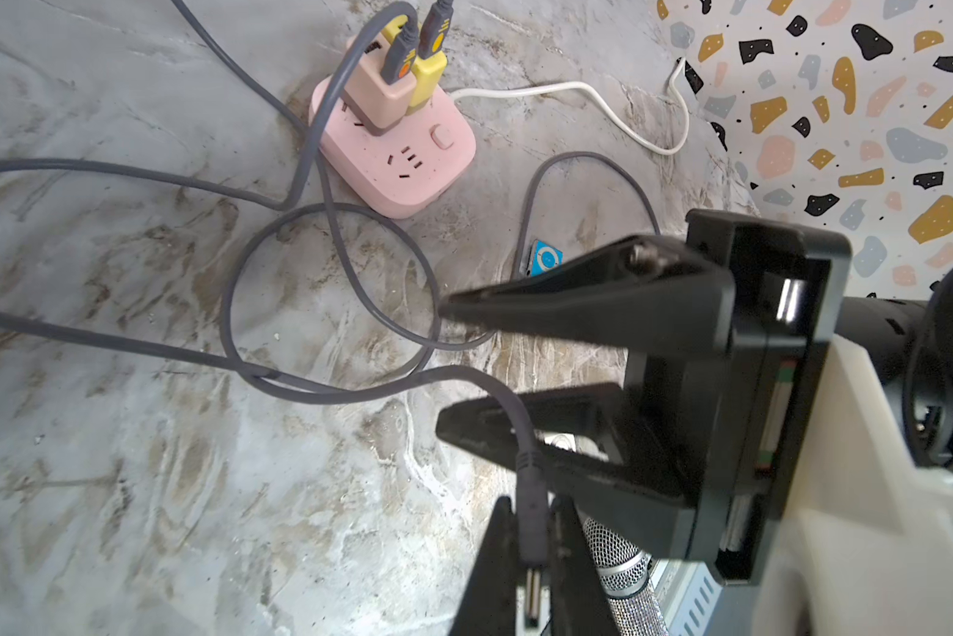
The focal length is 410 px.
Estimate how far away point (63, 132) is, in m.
0.219
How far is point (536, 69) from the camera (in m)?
0.426
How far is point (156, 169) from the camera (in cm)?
23.7
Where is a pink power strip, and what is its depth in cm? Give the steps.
Pixel: (399, 168)
Edge pixels: (347, 182), (449, 98)
Apparent size = √((449 − 347)² + (182 − 98)²) = 132 px
Actual size ≈ 10.1 cm
Distance = focal length × actual size / apparent size = 410 × 10.1 / 132 = 31.4 cm
